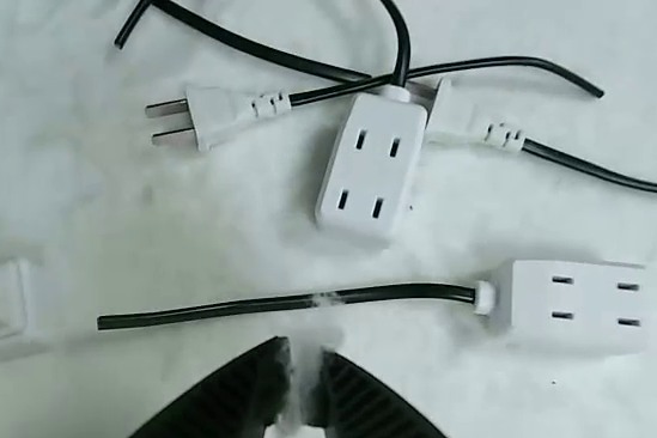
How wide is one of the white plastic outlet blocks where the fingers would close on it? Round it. roughly 3 centimeters
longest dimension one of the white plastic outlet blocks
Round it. roughly 5 centimeters
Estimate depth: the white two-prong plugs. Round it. roughly 20 centimeters
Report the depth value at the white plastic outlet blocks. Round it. roughly 18 centimeters
